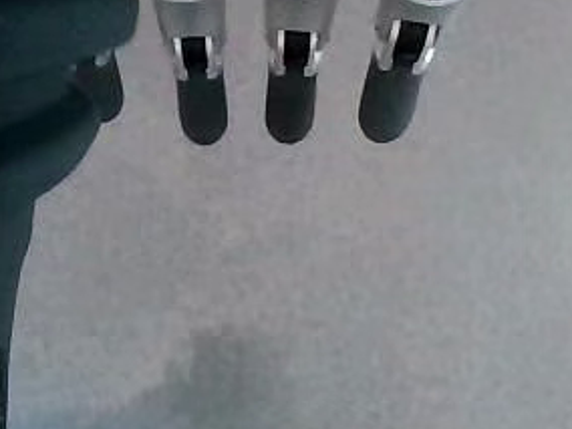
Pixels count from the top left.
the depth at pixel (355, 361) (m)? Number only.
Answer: 0.541
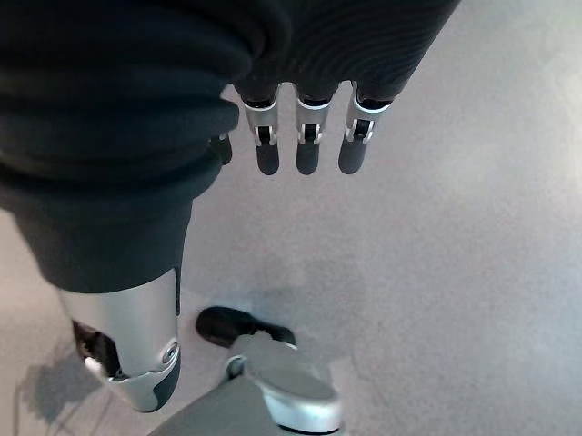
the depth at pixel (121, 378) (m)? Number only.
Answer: 0.115
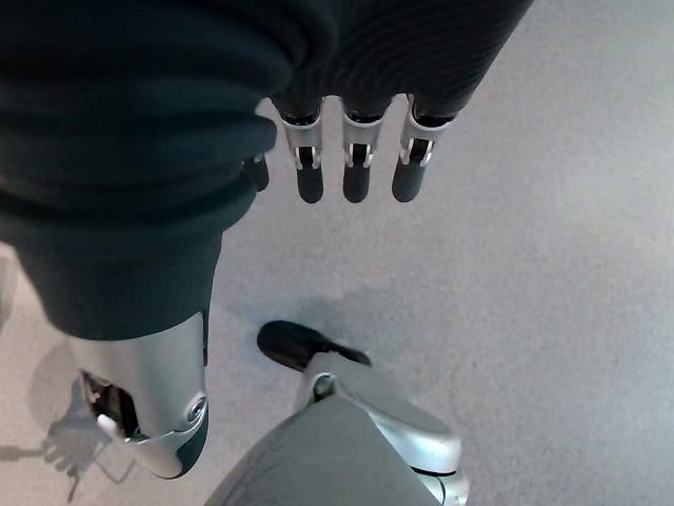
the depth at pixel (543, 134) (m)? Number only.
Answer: 0.576
